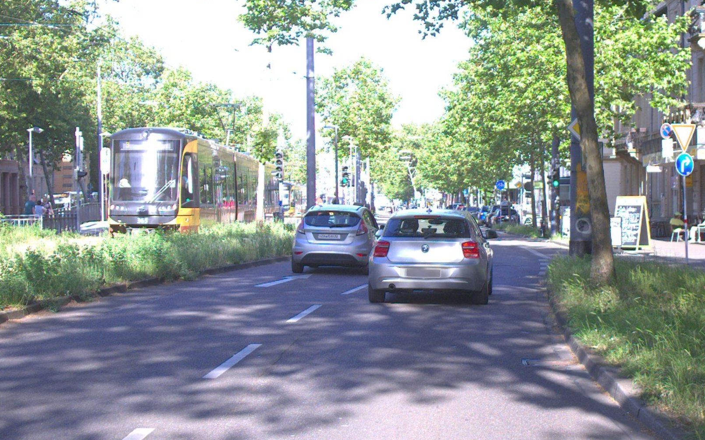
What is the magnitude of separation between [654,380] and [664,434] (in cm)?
160

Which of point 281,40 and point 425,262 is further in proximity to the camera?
point 281,40

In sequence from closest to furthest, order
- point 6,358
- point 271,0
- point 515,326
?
point 6,358 < point 515,326 < point 271,0

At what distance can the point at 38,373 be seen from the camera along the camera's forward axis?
13.2 m

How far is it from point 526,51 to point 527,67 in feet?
6.44

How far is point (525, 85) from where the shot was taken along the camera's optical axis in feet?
176

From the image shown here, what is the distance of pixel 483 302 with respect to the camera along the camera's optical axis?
22617 millimetres

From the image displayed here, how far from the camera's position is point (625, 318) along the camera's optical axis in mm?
17240

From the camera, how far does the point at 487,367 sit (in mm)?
14058

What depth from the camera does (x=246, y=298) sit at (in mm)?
23028

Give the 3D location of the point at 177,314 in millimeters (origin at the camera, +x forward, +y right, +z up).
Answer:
(19805, -2306, -1238)

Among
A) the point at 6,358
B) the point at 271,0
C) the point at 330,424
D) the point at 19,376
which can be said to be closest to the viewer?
the point at 330,424

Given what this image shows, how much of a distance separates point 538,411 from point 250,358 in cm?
430

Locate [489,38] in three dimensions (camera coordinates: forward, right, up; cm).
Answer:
(6177, 567, 743)

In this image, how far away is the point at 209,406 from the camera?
1117 cm

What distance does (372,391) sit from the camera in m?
12.1

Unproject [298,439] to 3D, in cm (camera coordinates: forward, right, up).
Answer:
(970, -35, -141)

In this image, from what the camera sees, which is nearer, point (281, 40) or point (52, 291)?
point (52, 291)

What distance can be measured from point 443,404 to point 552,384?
1.72 meters

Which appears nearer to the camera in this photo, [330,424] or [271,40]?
[330,424]

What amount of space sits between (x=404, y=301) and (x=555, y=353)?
7.38 metres

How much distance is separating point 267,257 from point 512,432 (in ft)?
79.5

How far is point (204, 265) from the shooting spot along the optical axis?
92.8 feet
